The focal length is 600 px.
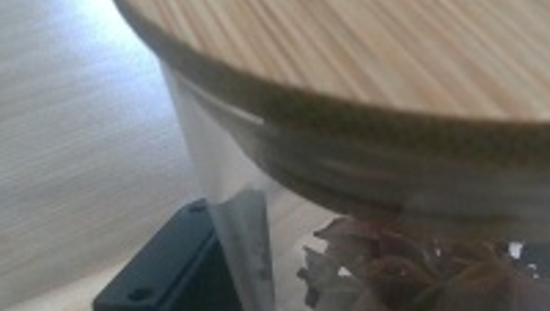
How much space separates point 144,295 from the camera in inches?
2.90

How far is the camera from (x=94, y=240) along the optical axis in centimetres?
19.3

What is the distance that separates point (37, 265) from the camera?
0.189 meters

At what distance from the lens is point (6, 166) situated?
224mm

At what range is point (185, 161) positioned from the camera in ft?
0.699

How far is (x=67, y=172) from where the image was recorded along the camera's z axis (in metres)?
0.217

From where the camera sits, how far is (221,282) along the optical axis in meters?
0.085

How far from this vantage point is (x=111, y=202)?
0.204 metres

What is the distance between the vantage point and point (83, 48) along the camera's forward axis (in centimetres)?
27.2

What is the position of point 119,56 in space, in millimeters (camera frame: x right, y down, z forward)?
(-61, -40, 264)
